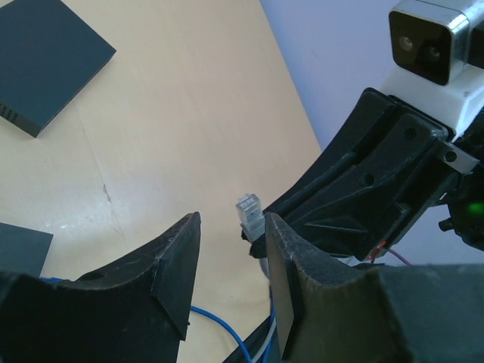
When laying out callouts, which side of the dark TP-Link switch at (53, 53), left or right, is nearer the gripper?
right
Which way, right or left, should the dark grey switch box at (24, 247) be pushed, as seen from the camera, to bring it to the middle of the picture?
right
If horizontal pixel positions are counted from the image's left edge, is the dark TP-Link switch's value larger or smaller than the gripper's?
smaller
